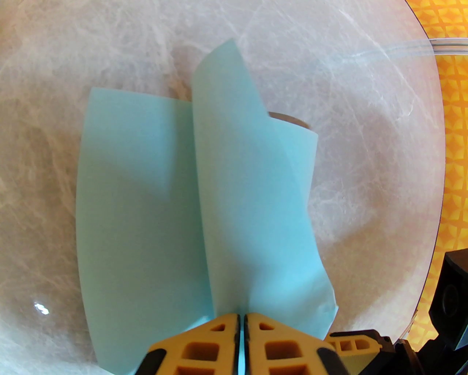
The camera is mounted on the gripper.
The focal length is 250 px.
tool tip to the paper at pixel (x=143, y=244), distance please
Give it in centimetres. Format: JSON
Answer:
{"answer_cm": 4.1}
